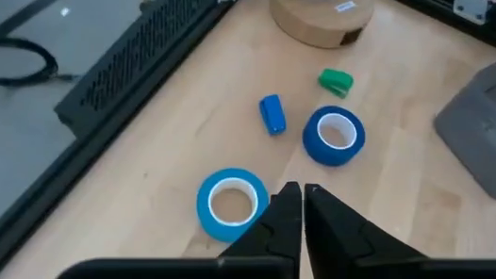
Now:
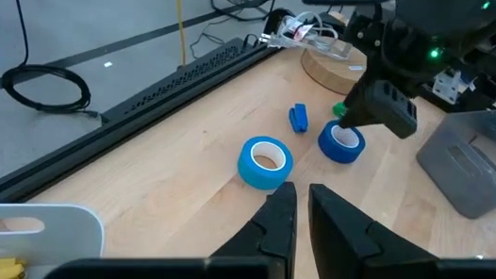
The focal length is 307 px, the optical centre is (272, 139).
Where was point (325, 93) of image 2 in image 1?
[307, 55]
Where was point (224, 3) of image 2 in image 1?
out of view
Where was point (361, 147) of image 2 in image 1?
[360, 142]
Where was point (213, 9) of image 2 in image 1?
out of view
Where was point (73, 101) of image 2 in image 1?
[38, 69]
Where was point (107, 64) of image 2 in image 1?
[63, 12]
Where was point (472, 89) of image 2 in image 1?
out of view
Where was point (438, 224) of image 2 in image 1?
[465, 222]
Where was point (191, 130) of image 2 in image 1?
[130, 175]
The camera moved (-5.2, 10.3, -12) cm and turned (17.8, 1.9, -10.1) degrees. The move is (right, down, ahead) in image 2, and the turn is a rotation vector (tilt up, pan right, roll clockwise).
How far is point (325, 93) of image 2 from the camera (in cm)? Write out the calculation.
In image 1: (307, 55)
Lens distortion: small
With the camera's turn undone = (307, 55) rotated by (-17.8, -1.9, 10.1) degrees = (301, 158)
Disparity in y = 158 - 93 = 65 px
Pixels from centre = 158 - 139 = 19 px
Depth = (focal length · move down - pixels from centre · move ahead) / disparity = (307 · 10.3 - 19 · (-12)) / 65 = (3162.1 - (-228)) / 65 = 3390.1 / 65 = 52.2 cm
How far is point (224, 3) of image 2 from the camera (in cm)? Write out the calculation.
In image 1: out of view, so can't triangulate
Depth by eye ≈ 263.2 cm
